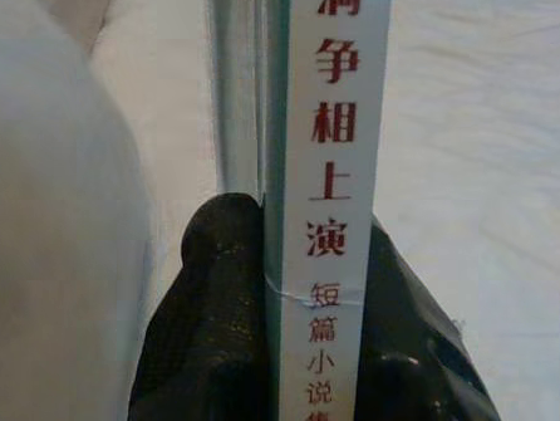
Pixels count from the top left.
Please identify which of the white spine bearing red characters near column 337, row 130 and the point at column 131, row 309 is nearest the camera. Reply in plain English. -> It looks like the white spine bearing red characters near column 337, row 130 is nearer.
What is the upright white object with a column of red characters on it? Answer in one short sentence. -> It is a book, seen from its spine.
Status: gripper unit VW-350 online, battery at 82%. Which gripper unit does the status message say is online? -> Unit VW-350
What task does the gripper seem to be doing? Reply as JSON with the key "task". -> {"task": "gripping a book"}
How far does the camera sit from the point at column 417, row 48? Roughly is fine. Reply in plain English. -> Roughly 67 cm.
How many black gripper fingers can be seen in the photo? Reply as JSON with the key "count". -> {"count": 2}
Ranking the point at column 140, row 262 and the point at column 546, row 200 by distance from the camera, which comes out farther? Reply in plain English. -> The point at column 546, row 200 is farther.
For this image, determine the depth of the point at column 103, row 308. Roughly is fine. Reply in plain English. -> 26 cm, roughly.
